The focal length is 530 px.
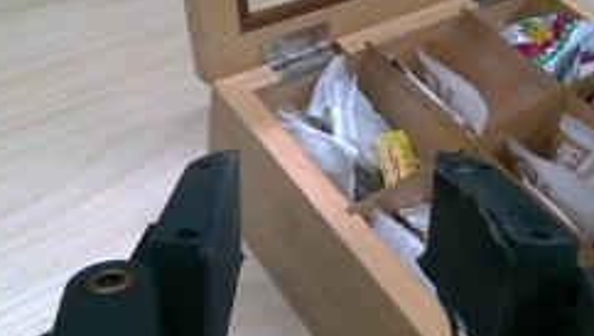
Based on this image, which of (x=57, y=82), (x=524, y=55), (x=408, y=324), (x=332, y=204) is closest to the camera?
(x=408, y=324)

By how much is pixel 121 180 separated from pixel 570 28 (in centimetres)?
26.3

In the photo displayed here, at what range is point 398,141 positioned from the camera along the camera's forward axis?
234 mm

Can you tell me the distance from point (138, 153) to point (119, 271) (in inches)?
8.69

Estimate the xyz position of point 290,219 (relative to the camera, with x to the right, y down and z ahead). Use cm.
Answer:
(-0.3, 2.0, 20.9)

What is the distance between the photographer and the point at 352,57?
24.9 cm

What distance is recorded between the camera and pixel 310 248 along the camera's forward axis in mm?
206

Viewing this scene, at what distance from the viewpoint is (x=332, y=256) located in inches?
7.62

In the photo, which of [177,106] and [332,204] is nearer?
[332,204]

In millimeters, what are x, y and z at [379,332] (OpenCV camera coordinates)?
(29, 58, 187)

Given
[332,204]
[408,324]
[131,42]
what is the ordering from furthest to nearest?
[131,42] → [332,204] → [408,324]

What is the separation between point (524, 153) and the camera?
240 millimetres

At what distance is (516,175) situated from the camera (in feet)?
0.809

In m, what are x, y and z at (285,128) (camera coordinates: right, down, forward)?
(-0.005, -0.016, 0.214)

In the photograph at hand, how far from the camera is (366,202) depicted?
0.193 m

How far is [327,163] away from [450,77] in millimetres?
94

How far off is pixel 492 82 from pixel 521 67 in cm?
1.7

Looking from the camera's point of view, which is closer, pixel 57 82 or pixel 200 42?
pixel 200 42

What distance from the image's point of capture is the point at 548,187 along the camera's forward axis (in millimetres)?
233

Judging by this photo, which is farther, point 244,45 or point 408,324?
point 244,45

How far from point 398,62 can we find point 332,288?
0.127 metres

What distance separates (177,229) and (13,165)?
0.747ft

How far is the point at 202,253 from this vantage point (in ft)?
0.245
